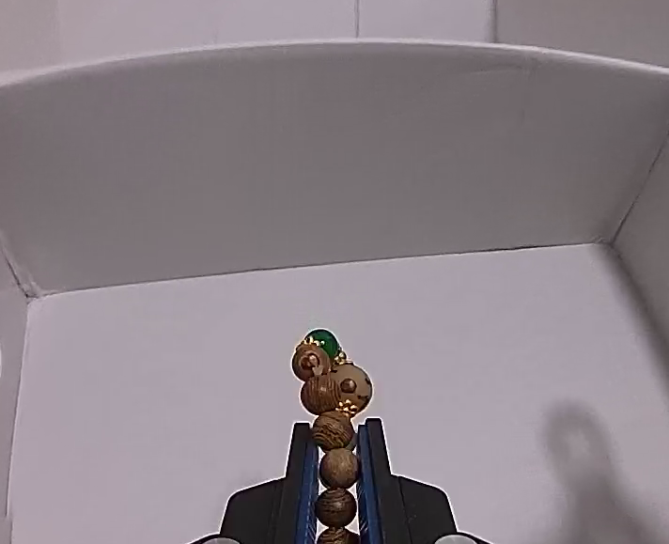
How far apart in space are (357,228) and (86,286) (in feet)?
0.443

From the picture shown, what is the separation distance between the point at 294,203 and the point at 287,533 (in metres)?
0.189

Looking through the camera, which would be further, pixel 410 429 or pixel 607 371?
pixel 607 371

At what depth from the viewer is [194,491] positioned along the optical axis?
0.210 meters

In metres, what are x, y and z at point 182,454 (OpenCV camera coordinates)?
(-0.061, 0.073, 0.220)

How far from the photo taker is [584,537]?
204 millimetres

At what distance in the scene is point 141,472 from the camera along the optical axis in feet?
0.699

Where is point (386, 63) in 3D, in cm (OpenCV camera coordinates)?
(2.0, -8.0, 21.1)

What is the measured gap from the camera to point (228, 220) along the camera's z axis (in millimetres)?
254

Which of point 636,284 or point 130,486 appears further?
point 636,284

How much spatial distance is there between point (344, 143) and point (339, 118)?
0.013m

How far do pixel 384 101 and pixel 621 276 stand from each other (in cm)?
17.6

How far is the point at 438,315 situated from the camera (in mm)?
274

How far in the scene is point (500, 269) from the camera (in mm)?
297

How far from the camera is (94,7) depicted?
1.210 feet

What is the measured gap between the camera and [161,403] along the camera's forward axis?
234 mm

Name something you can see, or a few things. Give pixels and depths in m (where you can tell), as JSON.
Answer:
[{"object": "wooden bead bracelet", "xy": [339, 489]}, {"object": "open white cardboard box", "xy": [320, 178], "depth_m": 0.247}]

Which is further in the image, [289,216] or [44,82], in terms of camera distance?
[289,216]
